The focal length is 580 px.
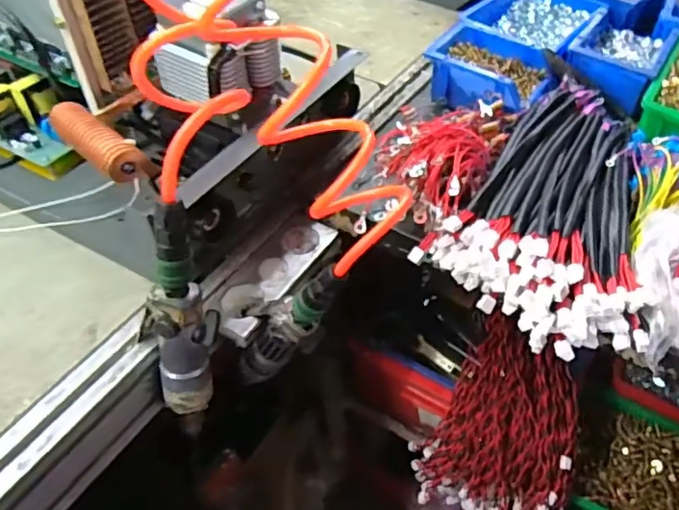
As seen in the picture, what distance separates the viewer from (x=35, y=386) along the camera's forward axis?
0.52 meters

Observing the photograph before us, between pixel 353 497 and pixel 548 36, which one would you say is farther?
pixel 353 497

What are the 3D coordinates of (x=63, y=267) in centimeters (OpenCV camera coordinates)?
(-25.7, 1.1, 59.5)

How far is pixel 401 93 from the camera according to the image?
2.553 feet

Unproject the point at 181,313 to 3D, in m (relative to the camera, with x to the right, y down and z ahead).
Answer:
(-0.120, 0.045, 0.480)

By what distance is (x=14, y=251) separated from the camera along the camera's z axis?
2.007ft

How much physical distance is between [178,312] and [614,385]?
26.59 inches

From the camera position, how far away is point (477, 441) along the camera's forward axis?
71.9 centimetres

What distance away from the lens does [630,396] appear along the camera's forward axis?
84.1 cm

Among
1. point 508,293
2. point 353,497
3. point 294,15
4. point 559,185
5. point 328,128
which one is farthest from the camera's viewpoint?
point 353,497

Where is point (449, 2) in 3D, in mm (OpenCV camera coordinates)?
(188, -426, 940)

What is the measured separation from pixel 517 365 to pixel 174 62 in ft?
1.74

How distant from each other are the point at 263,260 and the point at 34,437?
0.770ft

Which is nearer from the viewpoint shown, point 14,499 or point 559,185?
point 14,499

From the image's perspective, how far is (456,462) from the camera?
2.426 ft

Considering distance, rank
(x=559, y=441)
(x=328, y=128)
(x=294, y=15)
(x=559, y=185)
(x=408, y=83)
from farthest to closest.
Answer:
(x=294, y=15)
(x=408, y=83)
(x=559, y=441)
(x=559, y=185)
(x=328, y=128)

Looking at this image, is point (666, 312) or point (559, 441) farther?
point (559, 441)

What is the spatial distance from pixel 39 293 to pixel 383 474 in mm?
791

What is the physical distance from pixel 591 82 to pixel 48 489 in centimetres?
70.3

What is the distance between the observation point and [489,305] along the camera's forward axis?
0.52 metres

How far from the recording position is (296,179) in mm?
692

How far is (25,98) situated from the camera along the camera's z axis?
25.50 inches

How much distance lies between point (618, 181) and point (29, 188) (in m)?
0.61
